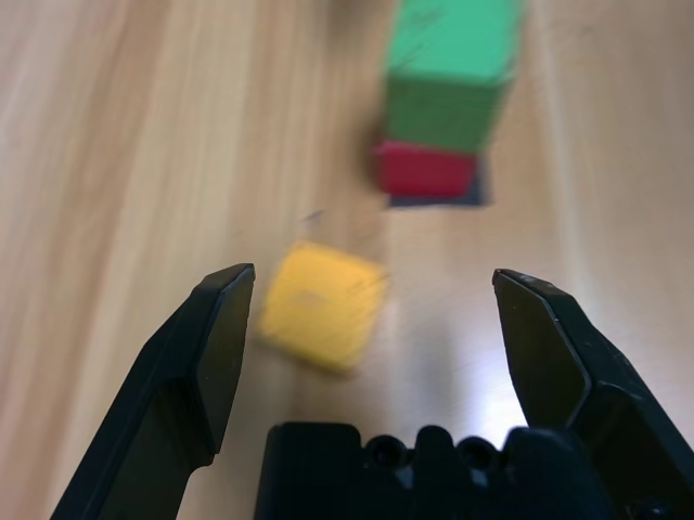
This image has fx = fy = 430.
- sensor-to-point at x=9, y=28 distance: 278 mm.
- sensor-to-yellow block @ x=320, y=307 distance: 150 mm.
- sensor-to-point at x=543, y=395 distance: 94 mm.
